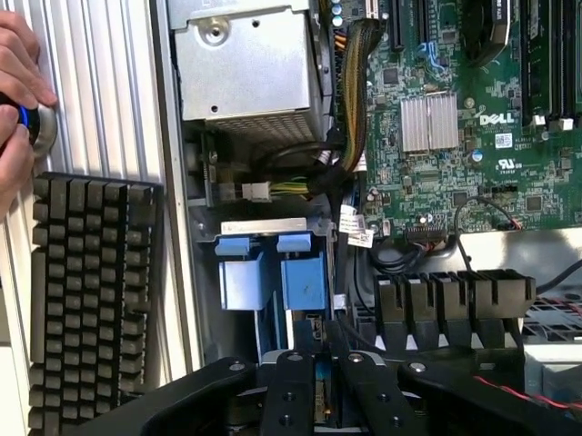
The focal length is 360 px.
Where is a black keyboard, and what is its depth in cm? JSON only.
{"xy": [97, 232], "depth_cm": 33.9}
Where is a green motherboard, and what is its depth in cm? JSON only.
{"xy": [516, 163], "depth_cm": 29.3}
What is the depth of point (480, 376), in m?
0.23
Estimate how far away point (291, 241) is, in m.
0.18
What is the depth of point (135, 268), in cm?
33.6
